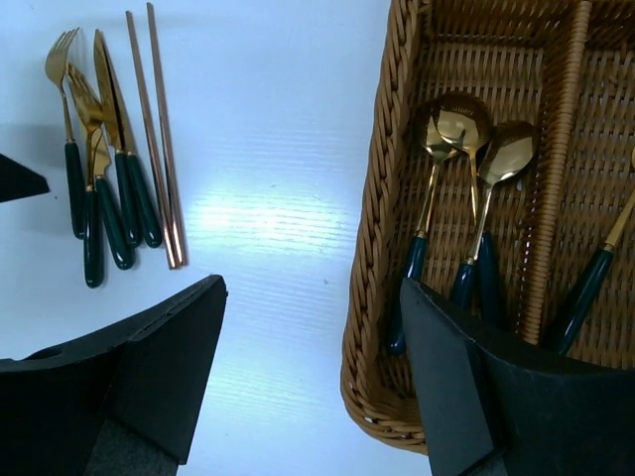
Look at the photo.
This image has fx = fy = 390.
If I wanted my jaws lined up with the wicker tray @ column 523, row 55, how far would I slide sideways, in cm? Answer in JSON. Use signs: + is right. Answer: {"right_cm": 14.1}
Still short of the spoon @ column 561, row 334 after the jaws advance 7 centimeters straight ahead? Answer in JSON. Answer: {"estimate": false}
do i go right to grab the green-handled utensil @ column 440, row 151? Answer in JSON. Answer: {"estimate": true}
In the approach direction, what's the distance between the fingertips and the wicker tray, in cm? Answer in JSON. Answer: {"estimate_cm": 18.6}
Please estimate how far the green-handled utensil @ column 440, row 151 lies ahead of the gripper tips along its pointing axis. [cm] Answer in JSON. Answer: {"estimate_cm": 13.6}
